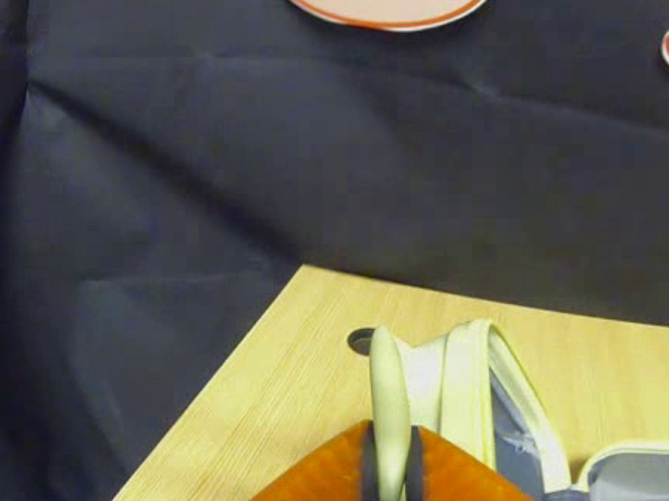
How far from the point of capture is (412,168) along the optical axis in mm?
578

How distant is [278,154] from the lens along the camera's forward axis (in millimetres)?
615

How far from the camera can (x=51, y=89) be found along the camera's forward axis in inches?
23.57

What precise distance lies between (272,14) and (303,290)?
411 millimetres

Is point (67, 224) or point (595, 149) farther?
point (67, 224)

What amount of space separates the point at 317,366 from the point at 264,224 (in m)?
0.247

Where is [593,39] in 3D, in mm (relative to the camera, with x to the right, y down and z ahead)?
(254, -238, 404)

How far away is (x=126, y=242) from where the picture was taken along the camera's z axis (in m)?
0.690

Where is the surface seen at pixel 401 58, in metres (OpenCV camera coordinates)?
(0.068, -0.235, 0.495)

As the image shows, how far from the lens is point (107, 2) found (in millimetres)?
528

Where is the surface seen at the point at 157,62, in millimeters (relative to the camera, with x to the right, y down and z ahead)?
(-234, -266, 568)

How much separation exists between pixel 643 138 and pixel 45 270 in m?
0.823

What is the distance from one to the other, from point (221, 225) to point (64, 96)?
12.52 inches

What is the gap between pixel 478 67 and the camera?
47.1 cm

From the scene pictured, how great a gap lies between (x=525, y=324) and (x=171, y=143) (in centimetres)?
55.1

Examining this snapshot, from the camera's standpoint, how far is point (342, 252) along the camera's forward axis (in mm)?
693

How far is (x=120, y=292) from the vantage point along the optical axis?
28.25 inches

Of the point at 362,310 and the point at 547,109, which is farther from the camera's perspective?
the point at 362,310

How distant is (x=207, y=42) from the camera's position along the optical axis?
0.541 metres

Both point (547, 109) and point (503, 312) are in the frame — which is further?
point (503, 312)

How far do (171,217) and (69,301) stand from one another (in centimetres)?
23.5
